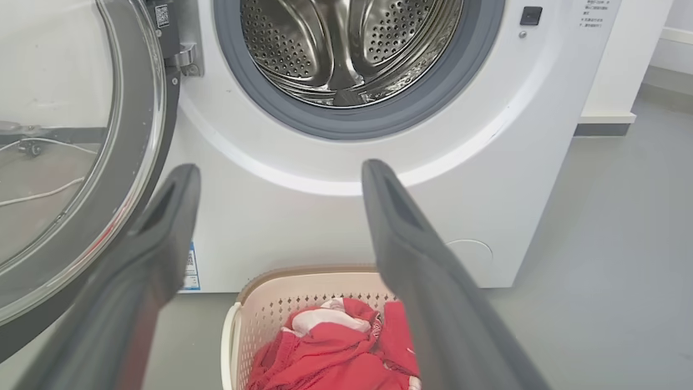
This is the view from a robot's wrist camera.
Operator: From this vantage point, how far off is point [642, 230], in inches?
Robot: It's 37.3 inches away.
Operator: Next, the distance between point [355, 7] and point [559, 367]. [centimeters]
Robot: It comes to 70.8 centimeters.
